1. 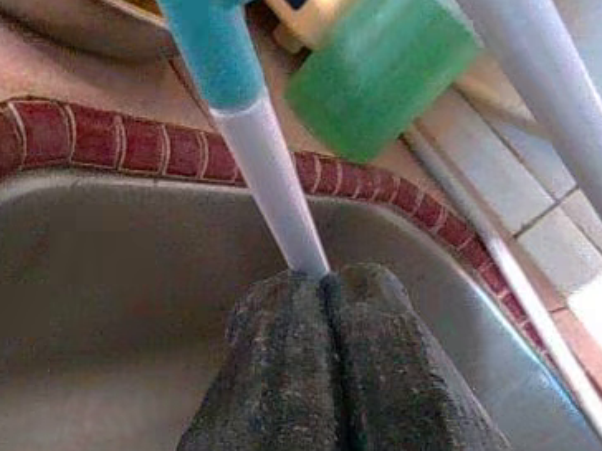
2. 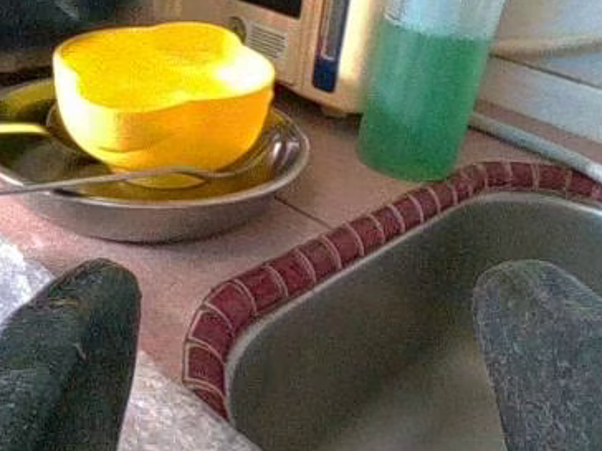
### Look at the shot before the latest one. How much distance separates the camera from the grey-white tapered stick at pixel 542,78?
approx. 2.8 inches

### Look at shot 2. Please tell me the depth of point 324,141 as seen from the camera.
approx. 16.3 inches

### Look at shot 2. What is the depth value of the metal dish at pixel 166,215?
approx. 10.6 inches

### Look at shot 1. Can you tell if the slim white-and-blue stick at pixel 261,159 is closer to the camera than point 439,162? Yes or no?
yes

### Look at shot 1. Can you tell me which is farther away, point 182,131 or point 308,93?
point 308,93

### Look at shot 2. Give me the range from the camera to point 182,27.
approx. 15.0 inches

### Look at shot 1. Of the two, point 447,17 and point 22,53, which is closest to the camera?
point 22,53

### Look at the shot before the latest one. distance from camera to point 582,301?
approx. 17.1 inches

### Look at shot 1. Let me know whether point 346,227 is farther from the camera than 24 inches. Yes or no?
no

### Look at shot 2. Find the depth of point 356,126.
approx. 17.4 inches

